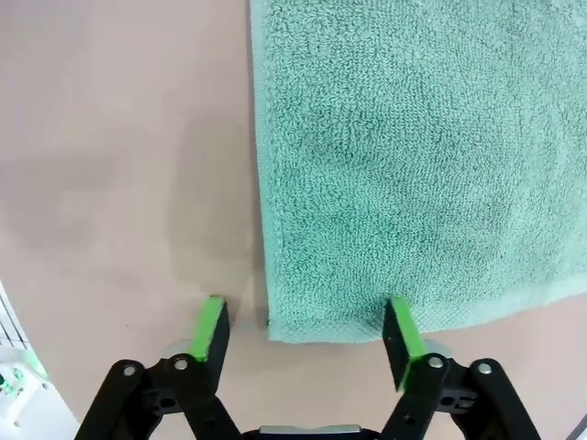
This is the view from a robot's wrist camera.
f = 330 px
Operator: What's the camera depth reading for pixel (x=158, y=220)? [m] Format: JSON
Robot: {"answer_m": 0.129}
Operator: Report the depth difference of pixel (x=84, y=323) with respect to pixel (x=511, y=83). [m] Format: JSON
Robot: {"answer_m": 0.031}
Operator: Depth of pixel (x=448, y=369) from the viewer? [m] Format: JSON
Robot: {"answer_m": 0.091}
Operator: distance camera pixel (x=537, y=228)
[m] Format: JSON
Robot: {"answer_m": 0.145}
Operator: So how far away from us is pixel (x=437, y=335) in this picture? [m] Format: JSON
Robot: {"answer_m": 0.165}
